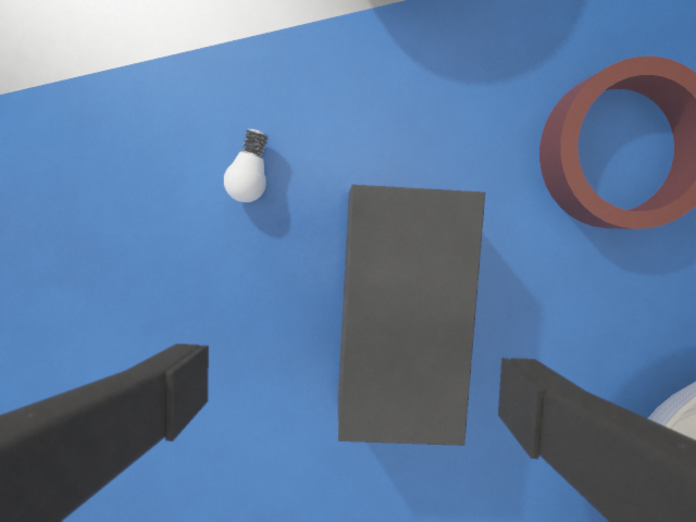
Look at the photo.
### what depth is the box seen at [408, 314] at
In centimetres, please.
Looks like 20.6 cm.

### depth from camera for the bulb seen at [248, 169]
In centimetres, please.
Estimated at 22.9 cm.

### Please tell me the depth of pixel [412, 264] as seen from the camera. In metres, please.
Close to 0.204 m.

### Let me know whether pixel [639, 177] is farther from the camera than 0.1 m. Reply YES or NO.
YES

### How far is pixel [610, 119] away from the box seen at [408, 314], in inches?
Just about 7.2 in.

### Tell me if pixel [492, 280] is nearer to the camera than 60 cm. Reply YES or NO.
YES

